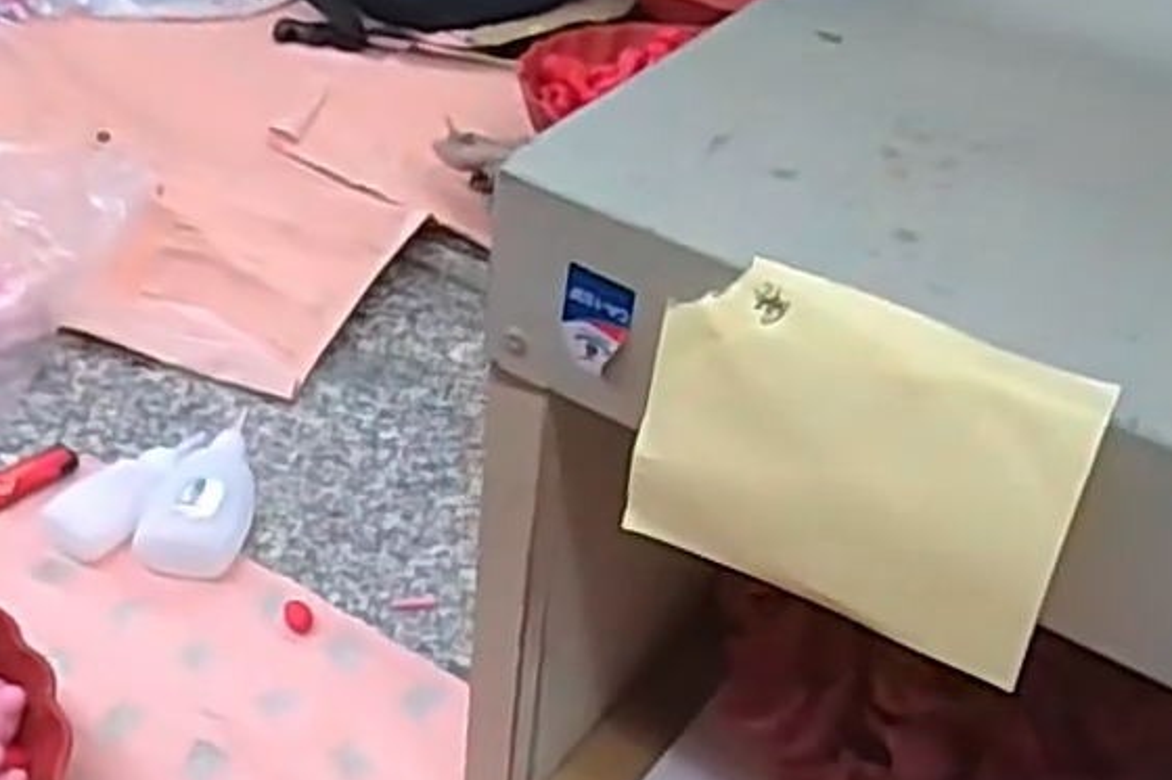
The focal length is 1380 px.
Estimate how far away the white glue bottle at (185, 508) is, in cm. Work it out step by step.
Edges: (241, 417), (162, 574)
Physical size: about 8.1 cm
Size in pixels = sqrt((241 - 162)^2 + (574 - 417)^2) = 176 px
Distance from the camera = focal length * physical size / size in pixels = 1380 * 8.1 / 176 = 63.5 cm
